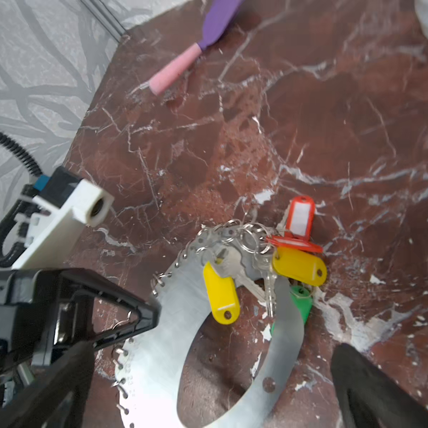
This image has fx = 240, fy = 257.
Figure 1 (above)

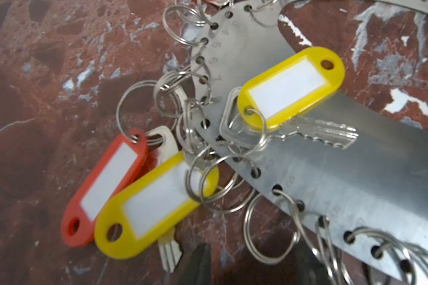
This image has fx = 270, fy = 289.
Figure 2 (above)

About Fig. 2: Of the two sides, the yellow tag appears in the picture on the right.
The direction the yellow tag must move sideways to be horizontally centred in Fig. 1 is left.
